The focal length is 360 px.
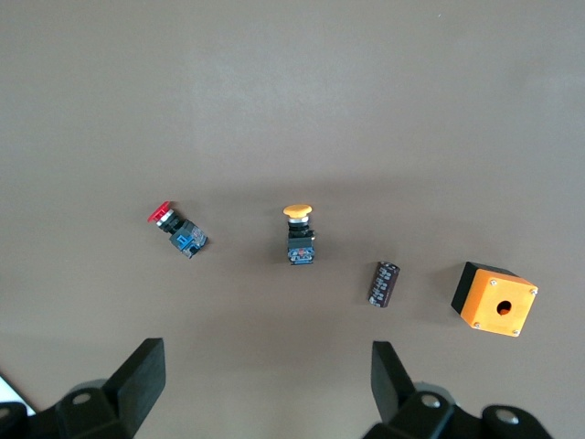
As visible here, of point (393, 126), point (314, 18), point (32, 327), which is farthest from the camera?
point (32, 327)

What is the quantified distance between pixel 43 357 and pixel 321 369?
1.439 ft

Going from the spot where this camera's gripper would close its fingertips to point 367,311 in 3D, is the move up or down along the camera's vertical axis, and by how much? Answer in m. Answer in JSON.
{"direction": "down", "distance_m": 0.080}

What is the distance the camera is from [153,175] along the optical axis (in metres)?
0.486

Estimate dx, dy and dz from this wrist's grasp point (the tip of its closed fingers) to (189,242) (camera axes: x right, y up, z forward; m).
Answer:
(-0.131, 0.030, 0.313)

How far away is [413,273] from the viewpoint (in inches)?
20.92

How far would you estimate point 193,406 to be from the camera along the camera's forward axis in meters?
0.580

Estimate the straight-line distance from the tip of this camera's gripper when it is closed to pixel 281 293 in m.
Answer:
0.373

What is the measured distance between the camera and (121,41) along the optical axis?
44.5 cm

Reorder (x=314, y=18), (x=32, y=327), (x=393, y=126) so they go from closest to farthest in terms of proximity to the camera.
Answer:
1. (x=314, y=18)
2. (x=393, y=126)
3. (x=32, y=327)

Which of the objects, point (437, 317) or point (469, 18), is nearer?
point (469, 18)

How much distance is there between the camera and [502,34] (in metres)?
0.453

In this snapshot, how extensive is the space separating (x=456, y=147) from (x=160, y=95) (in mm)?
406

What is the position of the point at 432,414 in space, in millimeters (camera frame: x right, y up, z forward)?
(39, -54, 98)

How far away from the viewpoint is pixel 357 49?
1.488 ft

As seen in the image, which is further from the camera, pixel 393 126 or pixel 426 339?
pixel 426 339

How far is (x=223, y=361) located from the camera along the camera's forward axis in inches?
22.08

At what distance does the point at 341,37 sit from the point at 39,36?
380mm

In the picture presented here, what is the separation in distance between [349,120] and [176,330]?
0.404 m

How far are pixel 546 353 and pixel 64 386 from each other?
0.783m

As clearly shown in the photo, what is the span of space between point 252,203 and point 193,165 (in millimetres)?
96

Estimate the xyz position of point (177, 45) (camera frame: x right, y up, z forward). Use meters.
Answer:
(-0.149, 0.224, 0.447)

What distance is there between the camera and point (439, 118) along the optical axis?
1.564 feet

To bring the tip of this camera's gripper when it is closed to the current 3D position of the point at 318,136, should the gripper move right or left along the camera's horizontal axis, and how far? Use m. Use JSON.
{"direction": "right", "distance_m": 0.043}

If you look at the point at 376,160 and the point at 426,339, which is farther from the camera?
the point at 426,339

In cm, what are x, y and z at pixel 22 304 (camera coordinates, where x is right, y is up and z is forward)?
(-41.0, -12.5, 52.8)

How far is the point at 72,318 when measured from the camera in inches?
21.08
